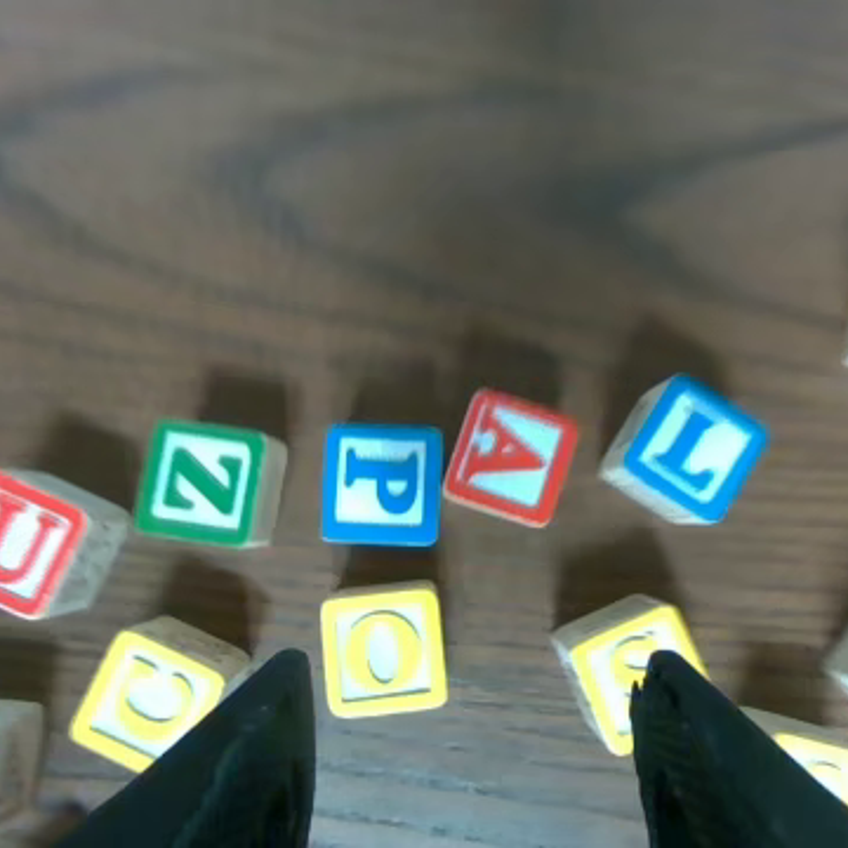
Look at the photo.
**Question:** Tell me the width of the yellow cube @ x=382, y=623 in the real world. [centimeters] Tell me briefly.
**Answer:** To fit around the yellow cube @ x=382, y=623, the fingers should spread 3.0 centimeters.

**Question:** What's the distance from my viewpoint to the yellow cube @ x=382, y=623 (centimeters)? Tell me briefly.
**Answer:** The camera sees the yellow cube @ x=382, y=623 at a depth of 19.5 centimeters.

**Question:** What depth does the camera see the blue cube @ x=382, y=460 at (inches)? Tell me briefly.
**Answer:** From where the picture was taken, the blue cube @ x=382, y=460 is about 7.9 inches away.

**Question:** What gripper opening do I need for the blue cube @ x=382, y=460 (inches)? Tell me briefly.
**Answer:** The width of the blue cube @ x=382, y=460 is 1.2 inches.

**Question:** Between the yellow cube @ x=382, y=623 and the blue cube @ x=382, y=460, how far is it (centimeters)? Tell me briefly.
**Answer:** The blue cube @ x=382, y=460 and the yellow cube @ x=382, y=623 sit about 4.2 centimeters from each other.

